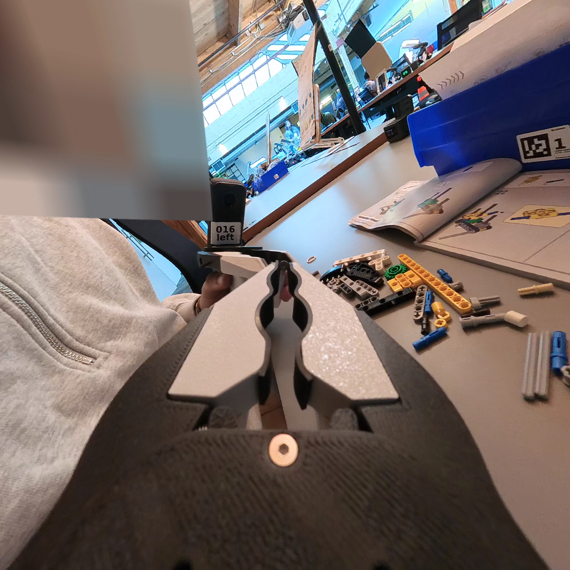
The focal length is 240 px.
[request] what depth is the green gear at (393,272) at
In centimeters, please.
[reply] Somewhere near 24.0 cm.
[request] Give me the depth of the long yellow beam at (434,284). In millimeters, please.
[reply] Approximately 197 mm.
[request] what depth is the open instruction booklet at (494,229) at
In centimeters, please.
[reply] About 21.1 cm.
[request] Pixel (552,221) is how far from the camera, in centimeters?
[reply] Its depth is about 18.3 cm.
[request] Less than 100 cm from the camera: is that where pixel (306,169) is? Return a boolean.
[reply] False
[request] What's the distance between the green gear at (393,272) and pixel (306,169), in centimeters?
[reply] Close to 126.8 cm.
